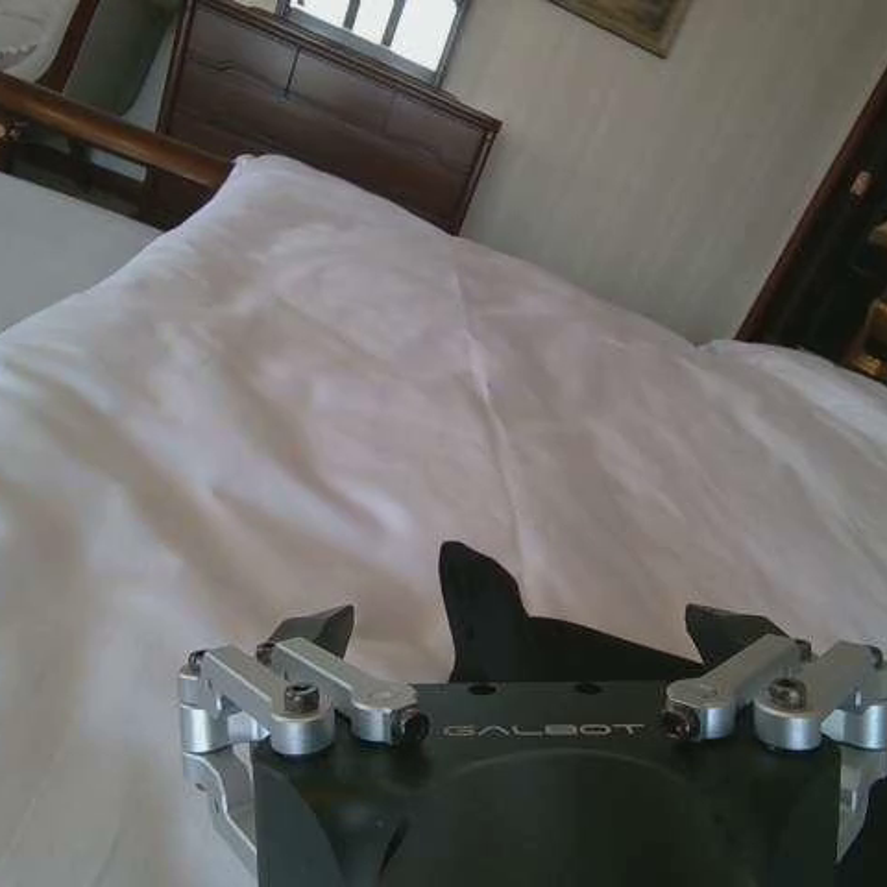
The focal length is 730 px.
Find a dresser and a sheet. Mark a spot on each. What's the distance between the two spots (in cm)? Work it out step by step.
Dresser: pixel (259, 84), depth ≈ 256.1 cm
Sheet: pixel (243, 435), depth ≈ 38.1 cm
Offset in the image plane ≈ 146.1 cm
Depth offset = 256.1 − 38.1 = 218.0 cm
Straight-line distance = √(offset in the image plane² + depth offset²) = √(146.1² + 218.0²) = 262.4 cm
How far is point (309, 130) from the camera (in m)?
2.643
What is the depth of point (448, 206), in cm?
281.3
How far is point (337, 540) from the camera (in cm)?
33.4
